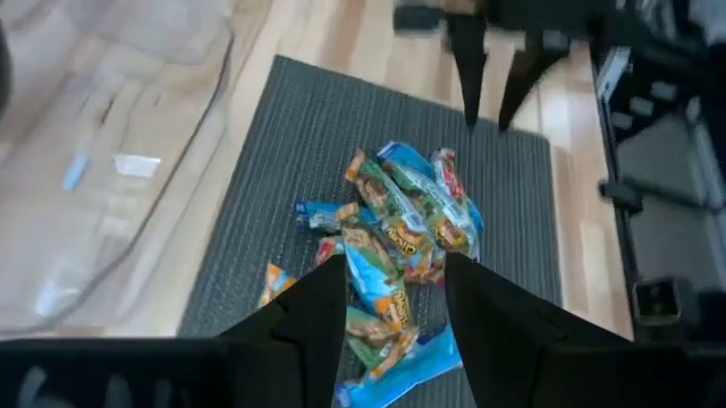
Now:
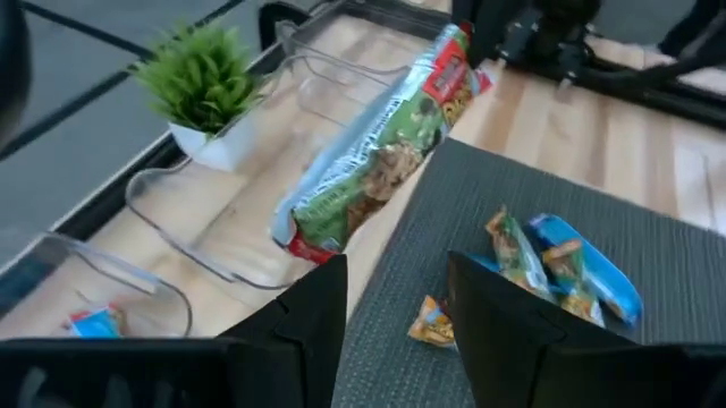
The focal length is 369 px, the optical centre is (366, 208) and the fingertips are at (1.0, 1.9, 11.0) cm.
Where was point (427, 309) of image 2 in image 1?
[271, 277]
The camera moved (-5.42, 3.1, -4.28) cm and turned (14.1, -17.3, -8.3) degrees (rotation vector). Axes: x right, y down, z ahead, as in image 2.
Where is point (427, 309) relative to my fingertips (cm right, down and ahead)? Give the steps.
Same point in image 1: (271, 277)
Lens distortion: small
With the camera's turn undone = (271, 277) rotated by (-14.1, 17.3, 8.3) degrees = (366, 366)
Parallax in x = 366 - 427 = -61 px
Pixels from centre = 366 - 366 = 0 px
Depth = (focal length · move right - pixels from centre · move ahead) / parallax = (369 · (-5.42) - 0 · (-4.28)) / (-61) = (-1999.98 - 0) / (-61) = -1999.98 / (-61) = 32.8 cm
Right of the camera = (x - centre x) · depth / focal length = (427 - 366) · 32.8 / 369 = 5.4 cm
Down from the camera = (y - centre y) · depth / focal length = (309 - 208) · 32.8 / 369 = 9.0 cm
Offset = (right, down, depth) - fingertips = (5.4, 9.0, 32.8) - (1.0, 1.9, 11.0) = (4.4, 7.1, 21.8) cm
Between the fingers? no
